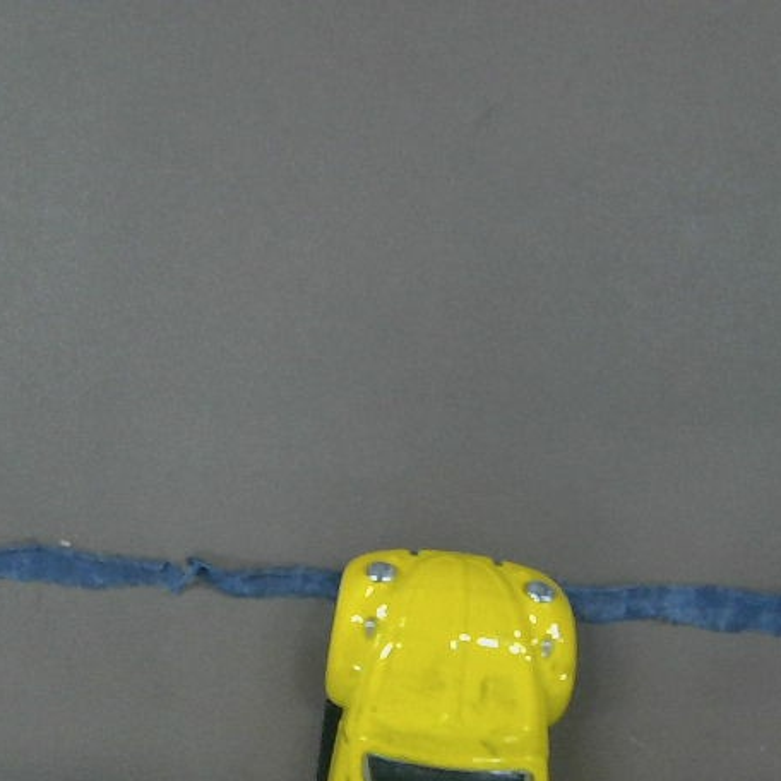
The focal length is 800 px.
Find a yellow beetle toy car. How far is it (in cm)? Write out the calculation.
Pixel: (451, 655)
Opposite edges: (325, 681), (568, 703)
Apparent size = √((568 − 325)² + (703 − 681)²) = 244 px
Real size ≈ 4.5 cm
Distance from the camera = focal length × real size ÷ apparent size = 800 × 4.5 ÷ 244 = 14.8 cm
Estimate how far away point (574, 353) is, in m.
0.181
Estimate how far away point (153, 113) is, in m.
0.185
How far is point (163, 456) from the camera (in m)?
0.178
